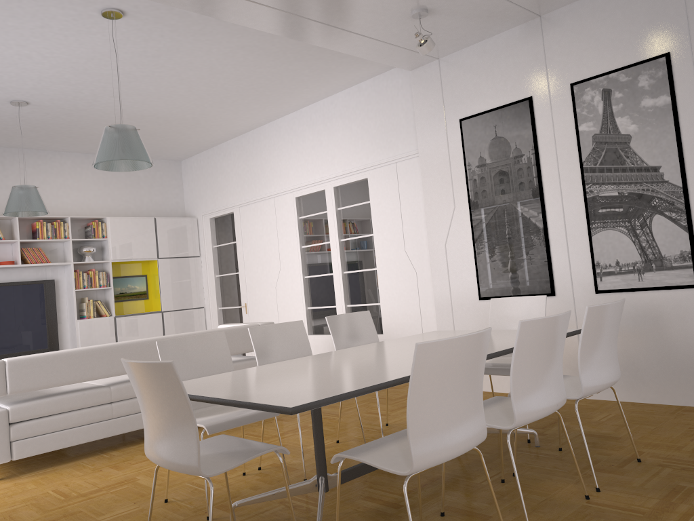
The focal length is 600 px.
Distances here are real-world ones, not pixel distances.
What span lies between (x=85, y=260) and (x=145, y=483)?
553 centimetres

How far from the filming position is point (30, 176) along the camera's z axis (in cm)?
854

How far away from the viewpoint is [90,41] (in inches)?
209

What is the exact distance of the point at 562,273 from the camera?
519 cm

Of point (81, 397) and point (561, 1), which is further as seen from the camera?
point (561, 1)

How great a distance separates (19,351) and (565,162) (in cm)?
722

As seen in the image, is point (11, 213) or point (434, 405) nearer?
point (434, 405)

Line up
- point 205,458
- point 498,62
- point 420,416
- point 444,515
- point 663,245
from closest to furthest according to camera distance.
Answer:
point 420,416 → point 205,458 → point 444,515 → point 663,245 → point 498,62

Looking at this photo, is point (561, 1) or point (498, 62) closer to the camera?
point (561, 1)

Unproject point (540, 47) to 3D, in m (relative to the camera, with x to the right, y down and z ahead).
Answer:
(1.70, -1.76, 5.28)

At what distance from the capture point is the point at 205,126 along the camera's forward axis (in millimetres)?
8289

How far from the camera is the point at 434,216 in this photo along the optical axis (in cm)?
617

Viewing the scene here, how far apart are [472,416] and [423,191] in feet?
13.4

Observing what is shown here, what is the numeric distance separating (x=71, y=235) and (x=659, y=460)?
26.3ft

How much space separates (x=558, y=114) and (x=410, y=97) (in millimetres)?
1862

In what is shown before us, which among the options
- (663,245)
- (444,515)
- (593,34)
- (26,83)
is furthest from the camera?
(26,83)

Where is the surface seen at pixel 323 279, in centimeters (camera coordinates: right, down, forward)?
(-30, 40, 775)

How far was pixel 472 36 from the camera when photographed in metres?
5.58

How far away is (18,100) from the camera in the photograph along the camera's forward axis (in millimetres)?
6574

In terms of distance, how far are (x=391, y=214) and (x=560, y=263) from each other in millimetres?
2165

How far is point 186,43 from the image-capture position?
5532 millimetres

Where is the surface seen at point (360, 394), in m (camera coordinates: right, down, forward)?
(0.05, 0.60, 2.48)

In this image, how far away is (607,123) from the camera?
15.9 feet
